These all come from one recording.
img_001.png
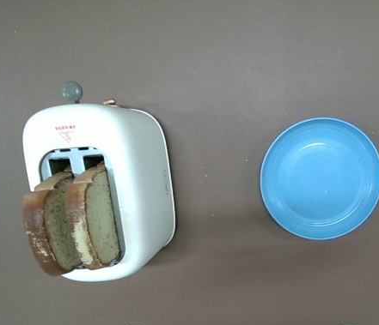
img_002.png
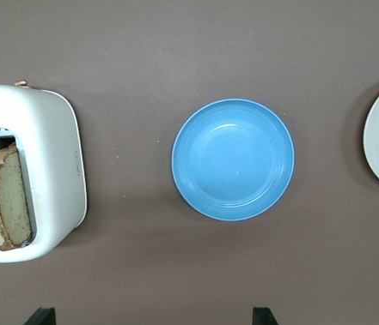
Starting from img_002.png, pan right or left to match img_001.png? Left
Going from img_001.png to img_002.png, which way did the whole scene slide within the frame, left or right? Left
